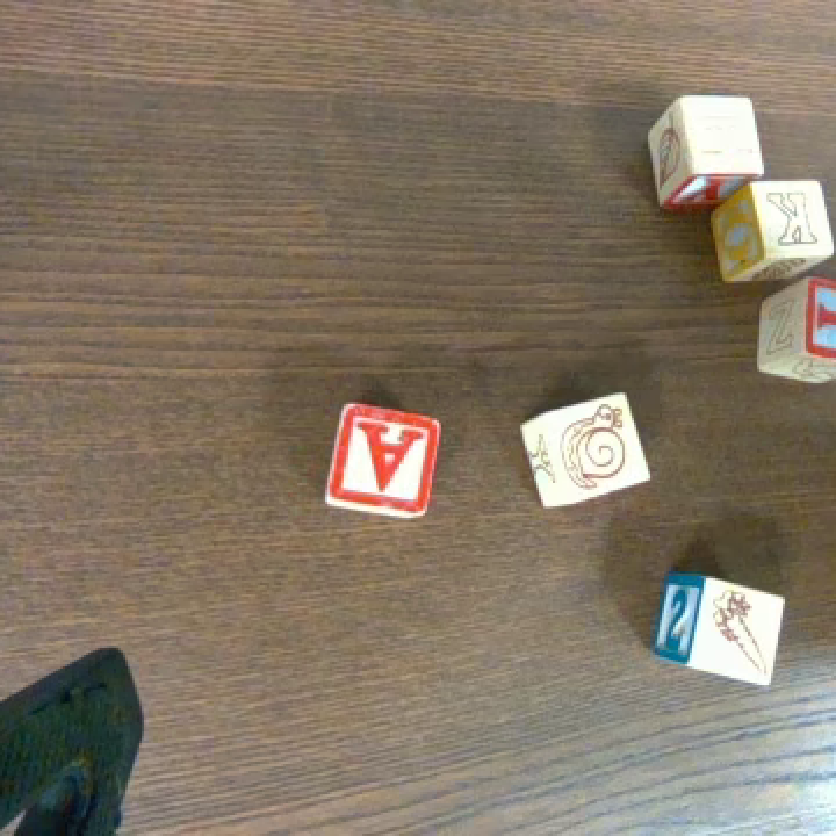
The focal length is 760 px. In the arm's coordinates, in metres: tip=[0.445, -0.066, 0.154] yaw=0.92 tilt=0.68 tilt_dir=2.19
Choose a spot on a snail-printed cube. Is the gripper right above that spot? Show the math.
Snail-printed cube: at (581, 440)
Where the gripper would land: (392, 609)
Gap right in the image ≈ 0.056 m
Gap up in the image ≈ 0.055 m
Image right, in the arm's axes = (cos(yaw), sin(yaw)) = (cos(0.92), sin(0.92)) = (0.606, 0.796)
Image up, in the arm's axes = (-sin(yaw), cos(yaw)) = (-0.796, 0.606)
Move = gap right * image right + gap up * image up = 0.056 * (0.606, 0.796) + 0.055 * (-0.796, 0.606) = (-0.010, 0.078) m
New position = tip + move = (0.445, -0.066) + (-0.010, 0.078) = (0.435, 0.012) m
Length of the move = sqrt((-0.010)^2 + 0.078^2) = 0.079 m
Lined up (within 0.02 m)? 0.079 >= 0.02, so no
